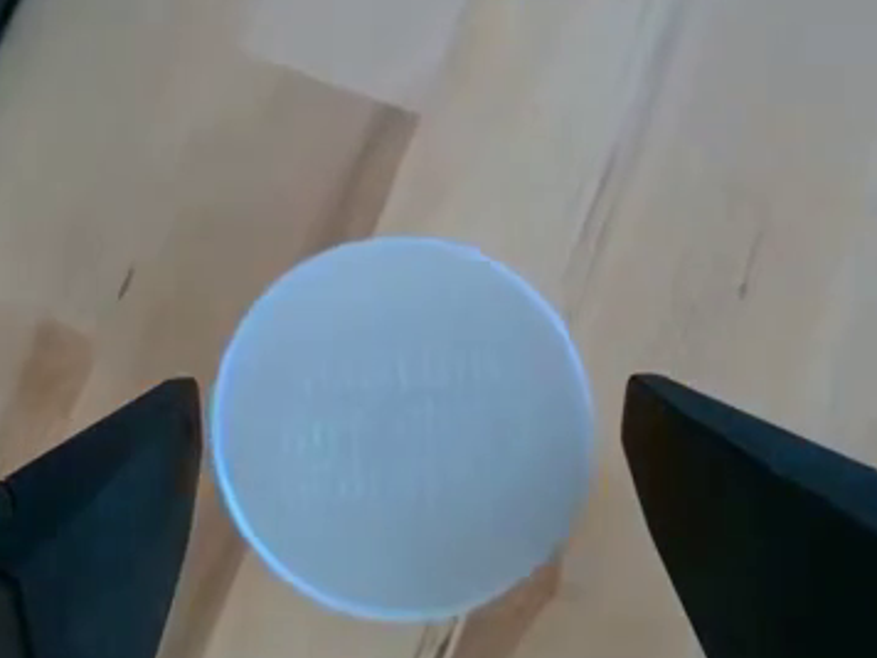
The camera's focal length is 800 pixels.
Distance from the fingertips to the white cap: 0.5 inches.
